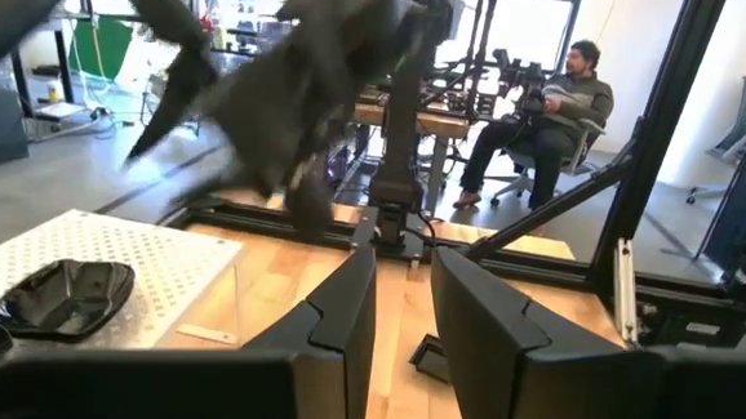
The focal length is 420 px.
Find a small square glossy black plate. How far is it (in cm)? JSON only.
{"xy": [60, 306], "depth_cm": 32.9}
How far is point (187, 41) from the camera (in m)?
0.250
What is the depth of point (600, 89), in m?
3.117
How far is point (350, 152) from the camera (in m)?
3.043
